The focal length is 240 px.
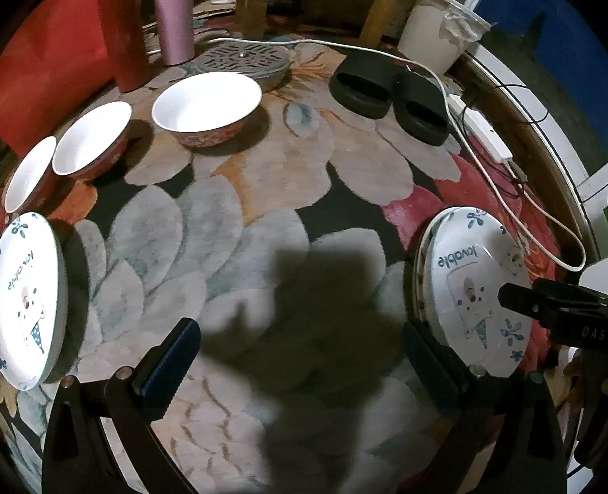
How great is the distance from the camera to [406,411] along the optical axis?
16.8 cm

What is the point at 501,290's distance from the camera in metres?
0.13

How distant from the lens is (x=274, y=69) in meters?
0.26

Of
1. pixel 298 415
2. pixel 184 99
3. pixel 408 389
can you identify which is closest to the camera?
pixel 298 415

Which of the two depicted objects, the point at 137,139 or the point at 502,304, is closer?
the point at 502,304

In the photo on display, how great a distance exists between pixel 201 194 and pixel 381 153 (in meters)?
0.21

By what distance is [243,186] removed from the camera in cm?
22.2

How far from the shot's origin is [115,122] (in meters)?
0.19

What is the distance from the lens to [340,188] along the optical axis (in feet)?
0.79

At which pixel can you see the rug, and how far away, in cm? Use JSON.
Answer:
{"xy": [265, 194], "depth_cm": 22.3}

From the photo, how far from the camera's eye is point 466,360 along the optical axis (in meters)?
0.18

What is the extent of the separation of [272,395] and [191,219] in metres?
0.16

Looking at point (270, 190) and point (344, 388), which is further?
point (270, 190)

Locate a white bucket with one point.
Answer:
[434,32]

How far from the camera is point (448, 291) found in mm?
202

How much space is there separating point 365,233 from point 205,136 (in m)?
0.18

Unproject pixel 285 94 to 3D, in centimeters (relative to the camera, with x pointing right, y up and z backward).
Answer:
(-2.6, 21.1, -28.8)

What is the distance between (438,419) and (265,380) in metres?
0.17

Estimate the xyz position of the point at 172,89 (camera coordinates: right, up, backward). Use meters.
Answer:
(-0.144, 0.174, -0.197)

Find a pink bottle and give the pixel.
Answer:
(172, 25)

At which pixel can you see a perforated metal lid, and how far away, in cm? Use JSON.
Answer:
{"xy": [241, 58], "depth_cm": 26.0}
